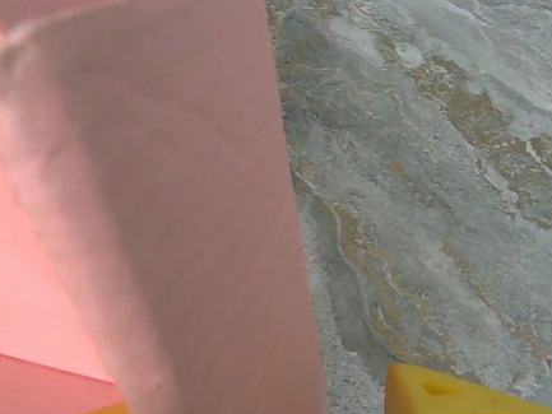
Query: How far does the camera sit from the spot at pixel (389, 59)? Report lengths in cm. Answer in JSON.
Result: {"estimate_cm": 27}
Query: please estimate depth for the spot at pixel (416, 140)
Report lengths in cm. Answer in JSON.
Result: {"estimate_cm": 26}
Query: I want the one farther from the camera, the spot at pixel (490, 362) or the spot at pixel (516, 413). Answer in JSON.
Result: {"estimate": "spot at pixel (490, 362)"}
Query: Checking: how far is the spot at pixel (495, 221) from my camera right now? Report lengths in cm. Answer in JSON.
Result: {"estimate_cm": 25}
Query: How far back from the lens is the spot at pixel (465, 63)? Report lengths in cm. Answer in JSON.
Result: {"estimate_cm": 27}
